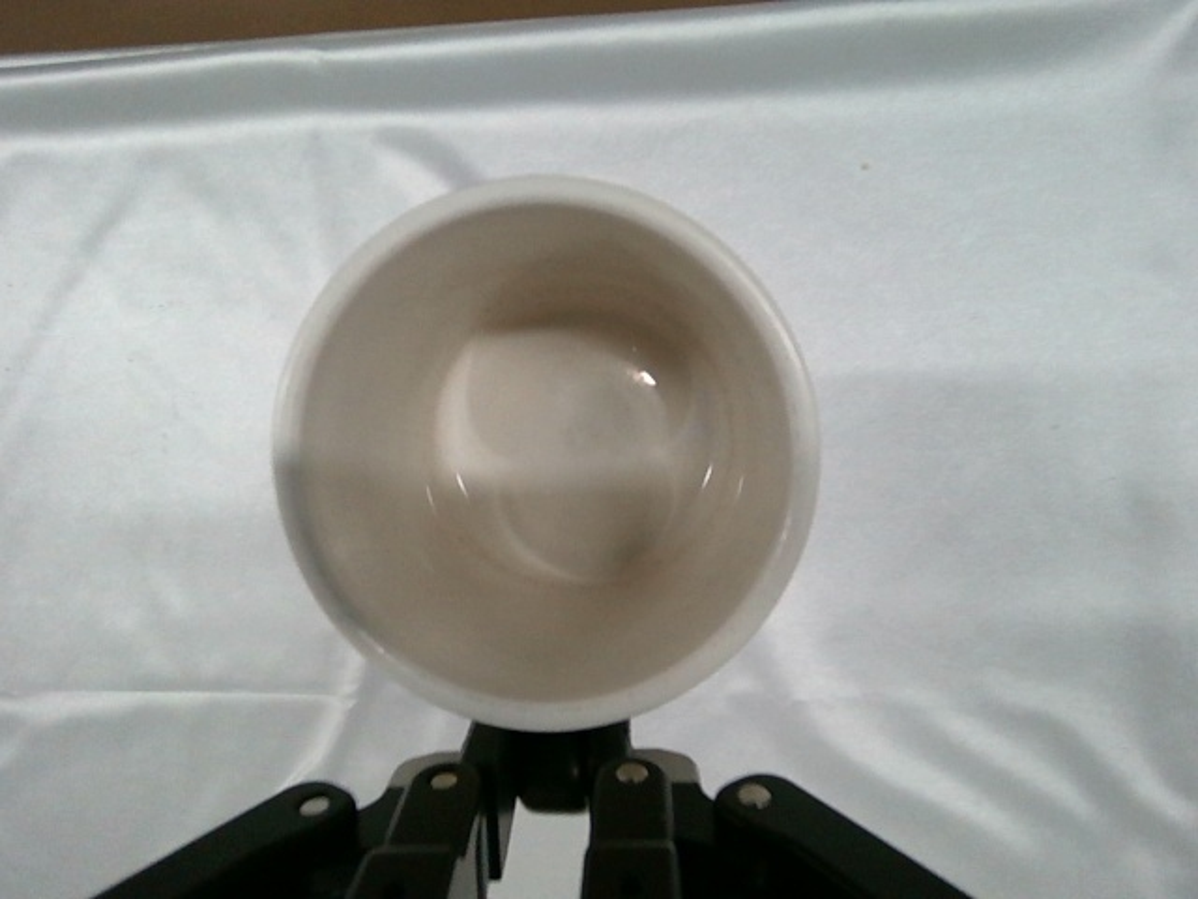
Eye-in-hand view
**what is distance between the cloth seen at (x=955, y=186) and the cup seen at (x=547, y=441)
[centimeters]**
I get 26 cm.

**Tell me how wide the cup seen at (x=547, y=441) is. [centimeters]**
10 cm wide.

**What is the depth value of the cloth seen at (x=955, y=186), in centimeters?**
It's 34 cm away.

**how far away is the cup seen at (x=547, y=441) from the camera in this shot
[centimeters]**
I'd estimate 20 cm.

